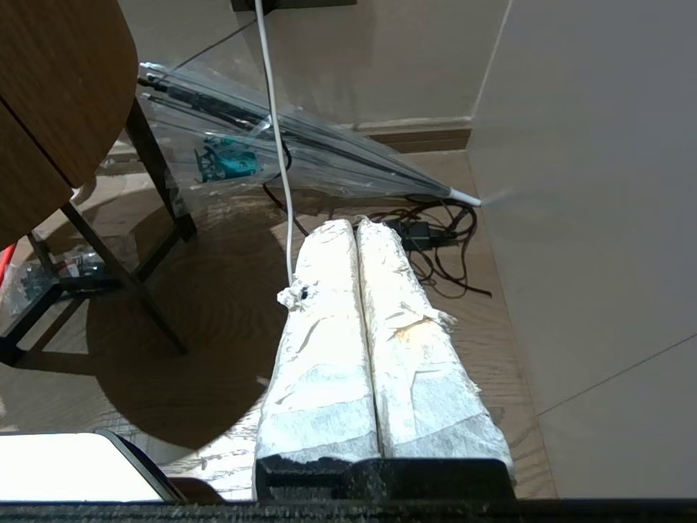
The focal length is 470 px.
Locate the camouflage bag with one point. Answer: I'd need a view that shows the camouflage bag, and this one doesn't.
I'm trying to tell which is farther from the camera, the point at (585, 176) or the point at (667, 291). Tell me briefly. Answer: The point at (585, 176), by depth.
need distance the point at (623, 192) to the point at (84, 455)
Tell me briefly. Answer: I'd say 22.5 inches.
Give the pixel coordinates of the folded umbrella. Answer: (297, 137)
